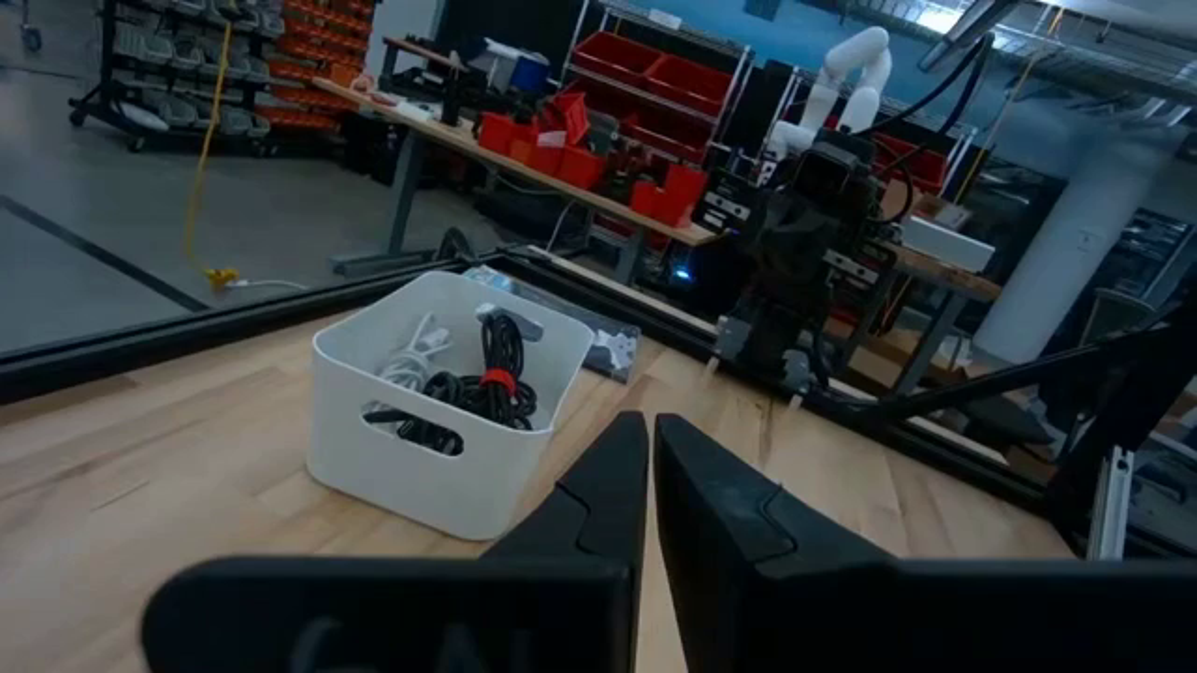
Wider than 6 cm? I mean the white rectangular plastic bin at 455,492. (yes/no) Yes.
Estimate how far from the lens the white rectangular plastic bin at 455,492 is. About 32.5 cm.
